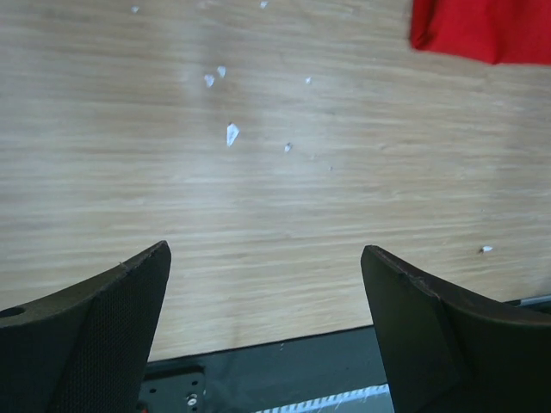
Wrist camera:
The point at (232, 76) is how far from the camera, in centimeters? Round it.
24 centimeters
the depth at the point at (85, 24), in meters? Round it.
0.20 meters
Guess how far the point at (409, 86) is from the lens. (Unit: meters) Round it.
0.28 meters
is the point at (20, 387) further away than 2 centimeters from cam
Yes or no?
yes
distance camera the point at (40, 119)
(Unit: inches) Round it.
8 inches
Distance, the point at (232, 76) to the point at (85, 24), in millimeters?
93 millimeters
